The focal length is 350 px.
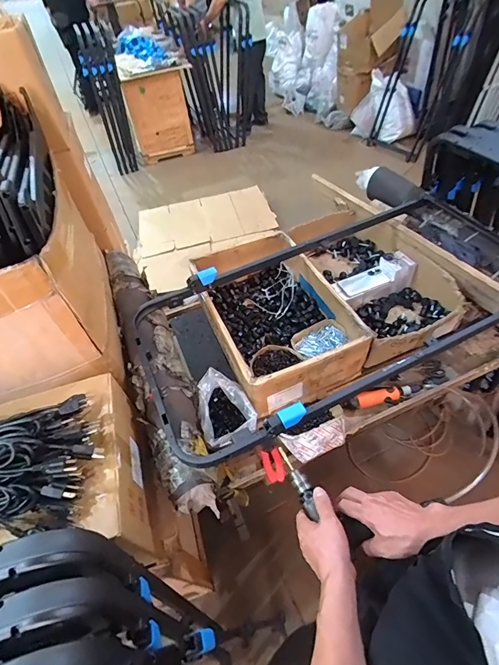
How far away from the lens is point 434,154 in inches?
48.75

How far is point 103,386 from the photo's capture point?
0.76 meters

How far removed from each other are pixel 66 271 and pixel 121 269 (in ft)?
1.48

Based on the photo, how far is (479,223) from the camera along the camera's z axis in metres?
1.08

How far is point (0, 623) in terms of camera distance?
41.3cm

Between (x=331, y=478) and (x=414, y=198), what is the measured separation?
3.760 ft

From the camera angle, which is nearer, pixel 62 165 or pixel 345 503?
pixel 345 503

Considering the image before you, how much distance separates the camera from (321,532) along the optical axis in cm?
56.4

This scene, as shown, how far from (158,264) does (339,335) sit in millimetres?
1775

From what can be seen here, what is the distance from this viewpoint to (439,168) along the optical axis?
1.28 m

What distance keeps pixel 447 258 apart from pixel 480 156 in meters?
0.32

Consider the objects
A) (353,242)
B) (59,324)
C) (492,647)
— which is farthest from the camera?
(353,242)

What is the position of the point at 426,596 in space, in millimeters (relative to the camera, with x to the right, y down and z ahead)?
(184, 274, 367)

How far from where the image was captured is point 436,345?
786 mm

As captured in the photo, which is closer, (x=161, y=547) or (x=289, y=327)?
(x=161, y=547)

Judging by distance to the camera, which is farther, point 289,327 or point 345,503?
point 289,327

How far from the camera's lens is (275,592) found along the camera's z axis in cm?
128.3

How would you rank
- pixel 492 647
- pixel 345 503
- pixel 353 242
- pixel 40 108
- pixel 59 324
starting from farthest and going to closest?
pixel 353 242, pixel 40 108, pixel 59 324, pixel 345 503, pixel 492 647

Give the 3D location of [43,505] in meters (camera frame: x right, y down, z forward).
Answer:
(-0.345, 0.290, 0.591)

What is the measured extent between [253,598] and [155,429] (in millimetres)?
901

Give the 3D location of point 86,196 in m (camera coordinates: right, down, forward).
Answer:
(-0.499, -0.414, 1.079)

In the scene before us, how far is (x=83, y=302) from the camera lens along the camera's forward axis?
0.74m

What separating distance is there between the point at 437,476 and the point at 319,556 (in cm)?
109.5
